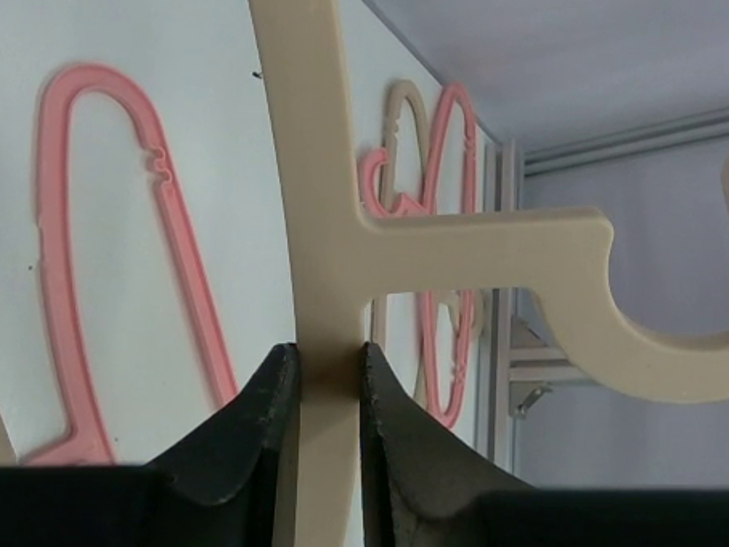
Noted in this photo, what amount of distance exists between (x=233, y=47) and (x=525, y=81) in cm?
44.4

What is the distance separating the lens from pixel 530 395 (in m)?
0.72

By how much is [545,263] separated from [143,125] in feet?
1.05

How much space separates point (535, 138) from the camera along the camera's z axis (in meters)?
0.92

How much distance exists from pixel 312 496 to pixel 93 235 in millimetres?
258

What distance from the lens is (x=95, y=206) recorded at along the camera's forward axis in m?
0.36

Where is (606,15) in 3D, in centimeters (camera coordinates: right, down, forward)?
(25.4, -27.2, 67.8)

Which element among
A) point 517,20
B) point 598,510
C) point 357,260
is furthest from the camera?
point 517,20

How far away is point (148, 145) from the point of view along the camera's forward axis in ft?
1.28

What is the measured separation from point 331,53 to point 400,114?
0.57 m

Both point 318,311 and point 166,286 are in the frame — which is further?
point 166,286

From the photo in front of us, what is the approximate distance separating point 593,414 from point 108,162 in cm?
69.3

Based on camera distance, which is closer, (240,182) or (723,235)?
(240,182)

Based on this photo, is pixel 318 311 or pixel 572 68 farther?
pixel 572 68

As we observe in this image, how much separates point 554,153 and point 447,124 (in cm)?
28.0

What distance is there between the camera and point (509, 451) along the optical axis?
72.1cm

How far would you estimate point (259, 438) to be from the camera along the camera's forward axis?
0.09 metres

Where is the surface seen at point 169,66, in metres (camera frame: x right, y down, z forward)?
(-0.133, -0.141, 0.418)

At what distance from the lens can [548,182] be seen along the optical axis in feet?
3.14

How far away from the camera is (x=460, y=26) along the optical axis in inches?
27.86

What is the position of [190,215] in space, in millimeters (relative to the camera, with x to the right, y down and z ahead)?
(-118, -39, 418)

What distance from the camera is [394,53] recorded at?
0.67 meters

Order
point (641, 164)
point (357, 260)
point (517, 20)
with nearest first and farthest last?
point (357, 260)
point (517, 20)
point (641, 164)
